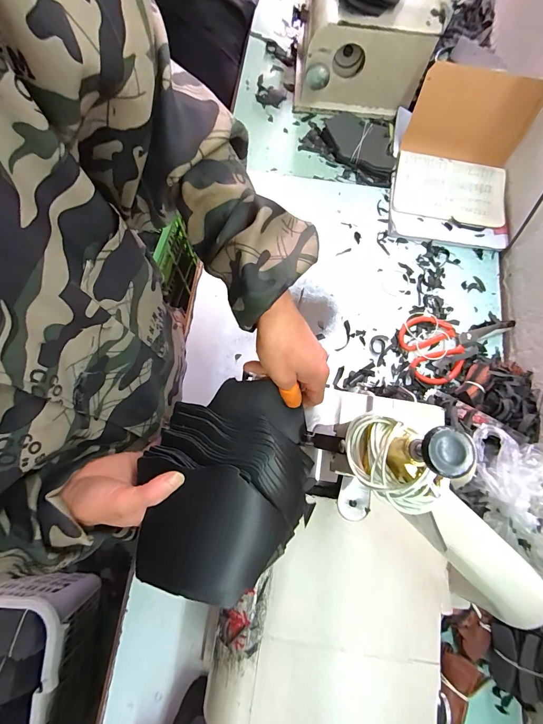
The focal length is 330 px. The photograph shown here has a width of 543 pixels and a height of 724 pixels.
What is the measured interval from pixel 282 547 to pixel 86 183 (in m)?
0.340

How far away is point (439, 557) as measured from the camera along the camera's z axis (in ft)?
1.105

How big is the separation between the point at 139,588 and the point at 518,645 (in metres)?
0.488

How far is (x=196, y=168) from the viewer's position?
0.272 m

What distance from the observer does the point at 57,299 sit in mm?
227

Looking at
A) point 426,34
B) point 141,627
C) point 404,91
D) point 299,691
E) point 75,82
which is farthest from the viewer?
point 404,91

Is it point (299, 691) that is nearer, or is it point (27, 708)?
point (299, 691)

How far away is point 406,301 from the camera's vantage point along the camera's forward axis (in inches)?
22.69

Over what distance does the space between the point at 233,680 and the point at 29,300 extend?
373 millimetres

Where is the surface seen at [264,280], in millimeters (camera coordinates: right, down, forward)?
(-6, -68, 278)

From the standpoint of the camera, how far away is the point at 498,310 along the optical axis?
0.577 metres

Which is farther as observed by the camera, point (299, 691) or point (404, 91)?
point (404, 91)

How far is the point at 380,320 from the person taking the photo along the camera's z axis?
56.6 cm

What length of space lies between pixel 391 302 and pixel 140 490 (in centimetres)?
48.3

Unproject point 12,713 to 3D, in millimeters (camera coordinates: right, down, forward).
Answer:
(-618, 841, 791)

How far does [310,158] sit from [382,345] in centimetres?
40.3

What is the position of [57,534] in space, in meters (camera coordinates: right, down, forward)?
(-0.180, 0.145, 0.279)

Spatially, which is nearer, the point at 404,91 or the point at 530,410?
the point at 530,410

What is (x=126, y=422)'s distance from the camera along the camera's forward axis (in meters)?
0.346

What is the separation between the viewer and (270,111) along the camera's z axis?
2.212 feet

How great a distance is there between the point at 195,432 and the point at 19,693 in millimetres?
1020

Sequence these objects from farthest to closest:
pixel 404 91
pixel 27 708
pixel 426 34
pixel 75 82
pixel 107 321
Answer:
pixel 27 708
pixel 404 91
pixel 426 34
pixel 107 321
pixel 75 82

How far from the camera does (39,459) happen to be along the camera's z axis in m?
0.241
